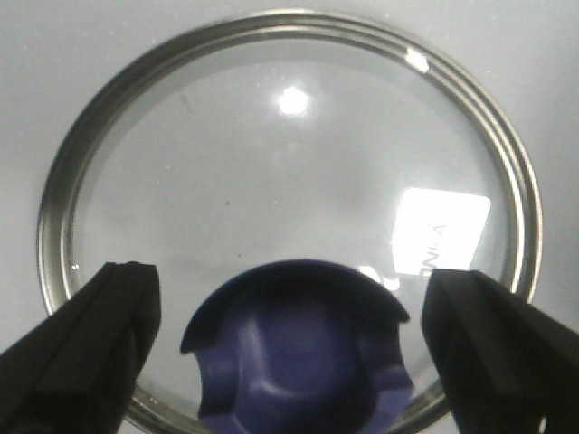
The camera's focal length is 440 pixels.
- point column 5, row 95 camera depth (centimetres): 14.5
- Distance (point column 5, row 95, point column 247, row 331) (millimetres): 109
